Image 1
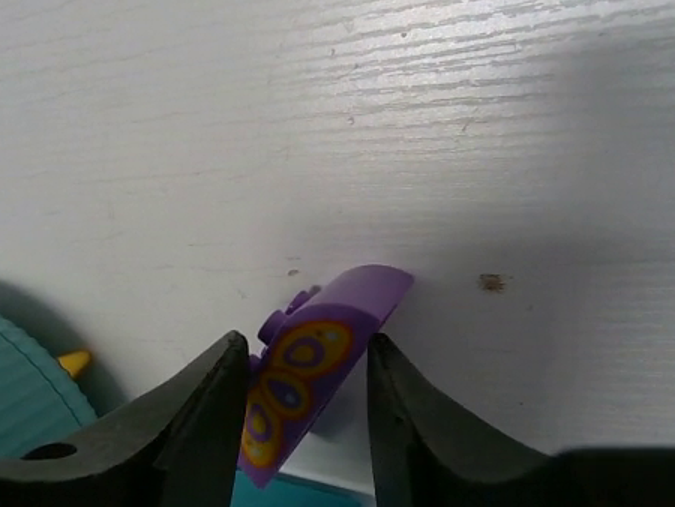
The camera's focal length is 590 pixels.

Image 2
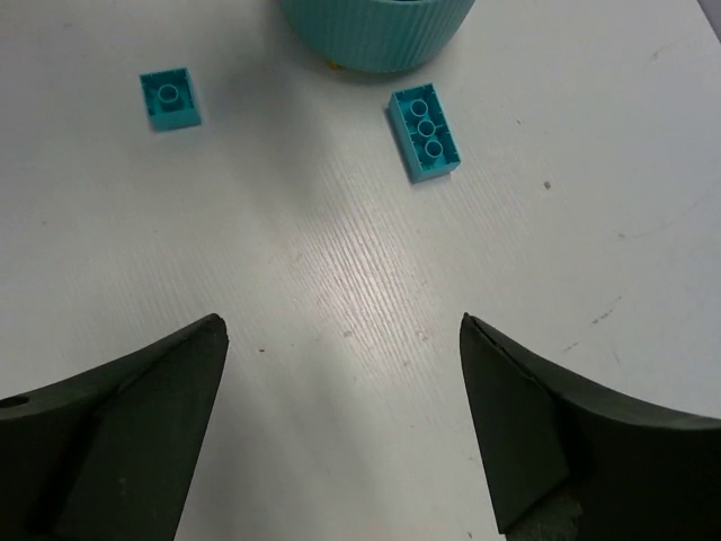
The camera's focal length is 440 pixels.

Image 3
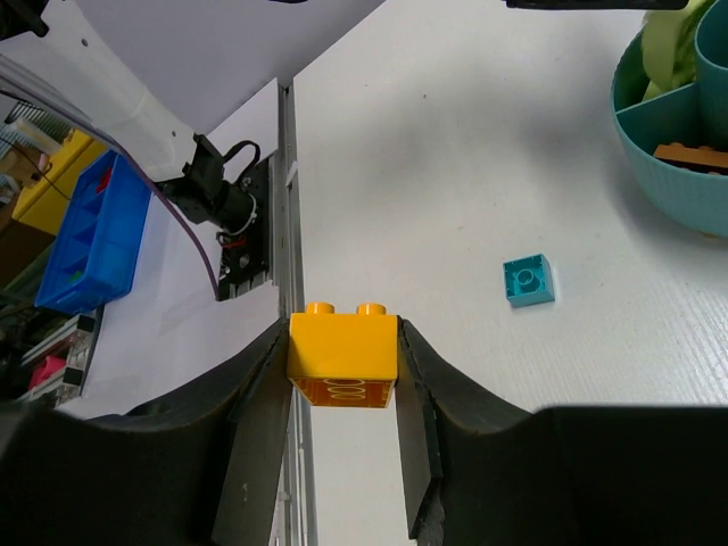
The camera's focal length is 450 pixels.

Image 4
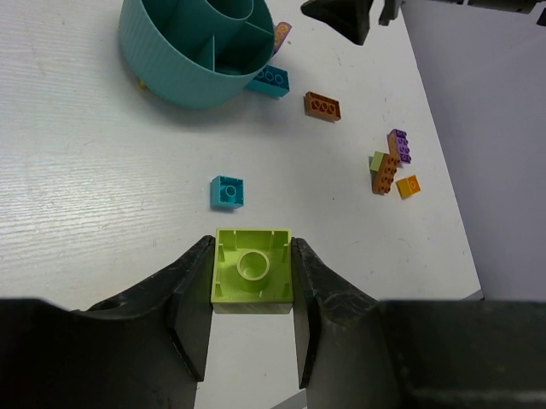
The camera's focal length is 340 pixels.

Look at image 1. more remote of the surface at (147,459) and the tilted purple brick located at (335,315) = the tilted purple brick located at (335,315)
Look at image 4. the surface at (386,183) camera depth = 55.6 centimetres
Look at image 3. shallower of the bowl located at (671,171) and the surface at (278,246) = the bowl located at (671,171)
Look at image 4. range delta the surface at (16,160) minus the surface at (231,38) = -4.9 centimetres
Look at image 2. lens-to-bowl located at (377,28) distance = 26.6 centimetres
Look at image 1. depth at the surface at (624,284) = 14.0 centimetres
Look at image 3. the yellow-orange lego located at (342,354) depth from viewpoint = 12.7 centimetres
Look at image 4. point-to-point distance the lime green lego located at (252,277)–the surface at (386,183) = 47.3 centimetres
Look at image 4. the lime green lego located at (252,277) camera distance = 13.5 centimetres
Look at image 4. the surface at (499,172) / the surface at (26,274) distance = 81.3 centimetres
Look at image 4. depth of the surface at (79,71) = 33.2 centimetres
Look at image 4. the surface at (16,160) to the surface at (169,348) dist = 29.5 centimetres
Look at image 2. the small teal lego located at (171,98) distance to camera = 30.8 centimetres
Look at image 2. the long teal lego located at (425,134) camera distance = 33.0 centimetres
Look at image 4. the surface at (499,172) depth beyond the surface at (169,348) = 61.6 centimetres
